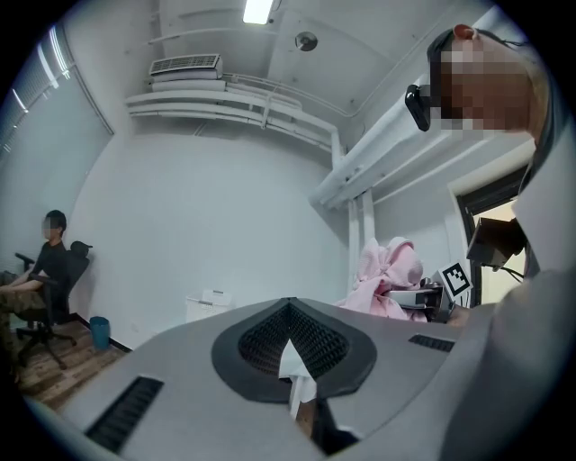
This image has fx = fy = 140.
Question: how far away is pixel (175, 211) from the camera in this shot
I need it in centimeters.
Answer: 65.0 centimeters

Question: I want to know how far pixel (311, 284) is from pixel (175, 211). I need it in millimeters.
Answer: 895 millimeters

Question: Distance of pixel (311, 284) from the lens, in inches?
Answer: 28.9 inches

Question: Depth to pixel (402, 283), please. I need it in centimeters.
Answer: 18.4 centimeters

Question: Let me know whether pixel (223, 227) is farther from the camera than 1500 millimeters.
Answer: no

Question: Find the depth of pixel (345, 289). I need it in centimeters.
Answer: 76.9 centimeters

